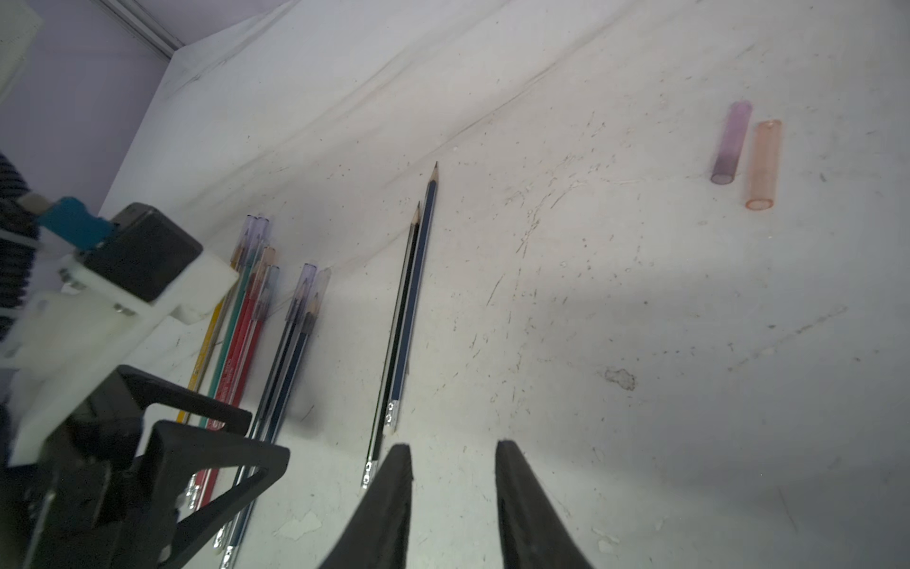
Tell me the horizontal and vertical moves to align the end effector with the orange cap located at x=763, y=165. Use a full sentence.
Depth aside, aligning with the orange cap located at x=763, y=165 needs a move of 16.7 cm to the right and 6.2 cm up.
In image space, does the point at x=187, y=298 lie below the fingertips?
No.
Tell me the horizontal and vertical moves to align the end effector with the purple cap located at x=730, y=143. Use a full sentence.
Depth aside, aligning with the purple cap located at x=730, y=143 needs a move of 15.8 cm to the right and 7.1 cm up.
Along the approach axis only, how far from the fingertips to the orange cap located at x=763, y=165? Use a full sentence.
The forward offset of the orange cap located at x=763, y=165 from the gripper's fingertips along the tool axis is 11.6 cm.
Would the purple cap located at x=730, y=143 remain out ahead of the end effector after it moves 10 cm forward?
Yes
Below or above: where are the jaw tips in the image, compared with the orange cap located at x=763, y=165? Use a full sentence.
In the image, the jaw tips are below the orange cap located at x=763, y=165.
